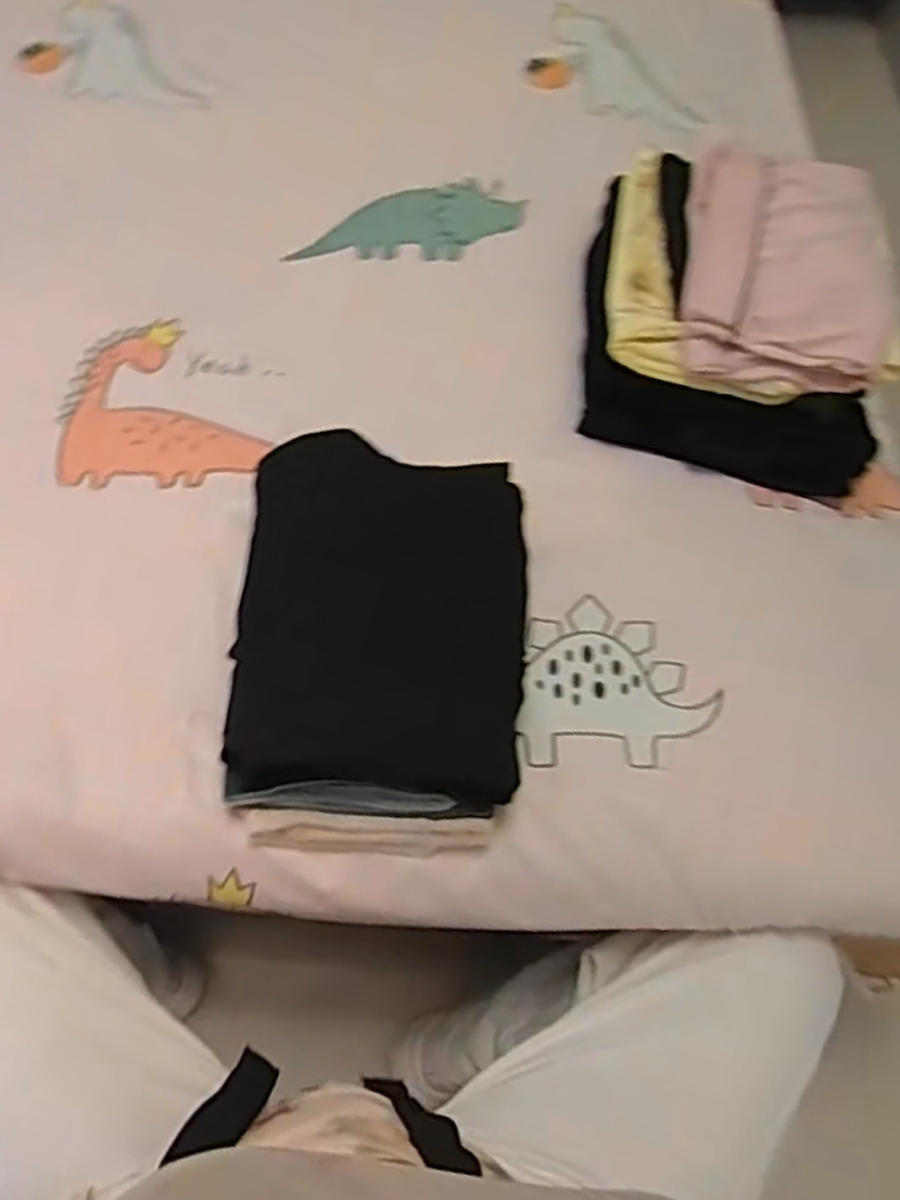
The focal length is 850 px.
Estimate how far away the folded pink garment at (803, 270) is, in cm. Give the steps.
Endpoints: (801, 160), (803, 393)
Actual span ≈ 20.5 cm
Span in pixels = sqrt((803 - 801)^2 + (393 - 160)^2) = 233 px
Distance = focal length * actual span / span in pixels = 850 * 20.5 / 233 = 74.8 cm
